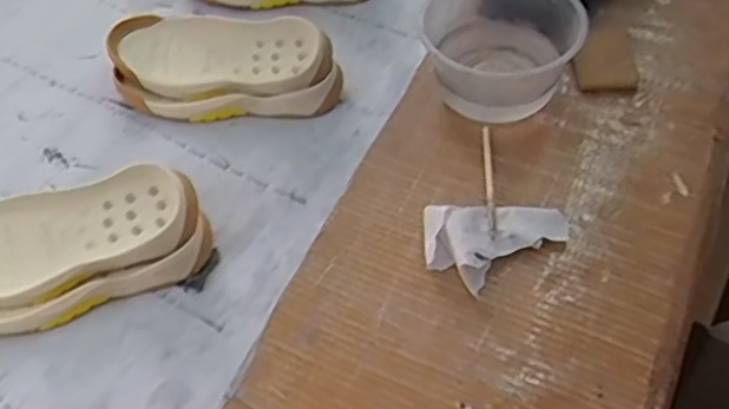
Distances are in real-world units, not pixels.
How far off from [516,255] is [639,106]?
0.209 metres

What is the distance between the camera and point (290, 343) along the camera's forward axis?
51.2cm

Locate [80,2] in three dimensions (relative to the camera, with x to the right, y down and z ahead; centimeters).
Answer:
(-32.7, -23.3, 81.0)

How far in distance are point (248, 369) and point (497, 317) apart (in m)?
0.180

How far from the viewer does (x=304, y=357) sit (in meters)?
0.507

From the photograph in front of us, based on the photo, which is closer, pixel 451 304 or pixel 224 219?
pixel 451 304

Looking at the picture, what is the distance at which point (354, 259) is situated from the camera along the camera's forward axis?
0.553 meters

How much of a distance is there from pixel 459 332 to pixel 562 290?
0.083 metres

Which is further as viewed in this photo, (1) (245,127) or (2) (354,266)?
(1) (245,127)

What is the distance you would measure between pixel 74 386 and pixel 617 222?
0.429 m

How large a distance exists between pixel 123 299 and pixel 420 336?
0.785ft

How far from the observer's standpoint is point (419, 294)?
538 mm

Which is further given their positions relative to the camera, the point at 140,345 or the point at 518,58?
the point at 518,58

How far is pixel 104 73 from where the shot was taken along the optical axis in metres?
0.728

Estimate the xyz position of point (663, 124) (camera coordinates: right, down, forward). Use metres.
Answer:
(0.258, -0.070, 0.637)

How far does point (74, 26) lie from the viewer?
2.582ft

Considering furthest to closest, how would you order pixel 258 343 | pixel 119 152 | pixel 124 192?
pixel 119 152, pixel 124 192, pixel 258 343

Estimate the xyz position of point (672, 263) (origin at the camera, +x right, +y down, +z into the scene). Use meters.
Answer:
(0.229, 0.044, 0.552)

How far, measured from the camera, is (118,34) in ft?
2.355

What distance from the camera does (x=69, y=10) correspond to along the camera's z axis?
803mm

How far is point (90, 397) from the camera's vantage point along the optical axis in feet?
1.713

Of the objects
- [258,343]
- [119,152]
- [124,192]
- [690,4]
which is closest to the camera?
[258,343]

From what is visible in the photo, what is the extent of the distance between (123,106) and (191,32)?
10.3cm
